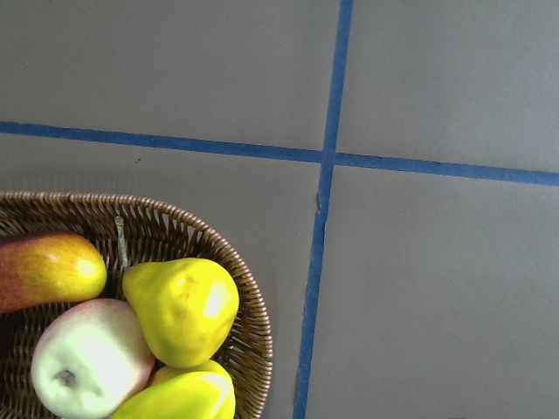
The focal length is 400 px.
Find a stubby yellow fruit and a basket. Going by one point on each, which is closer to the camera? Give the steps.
Stubby yellow fruit: at (183, 300), depth ≈ 25.9 cm
Basket: at (162, 231), depth ≈ 32.2 cm
Depths: 25.9 < 32.2
Closer: stubby yellow fruit
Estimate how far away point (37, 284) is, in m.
0.29
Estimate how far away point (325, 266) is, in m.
0.33
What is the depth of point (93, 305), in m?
0.29
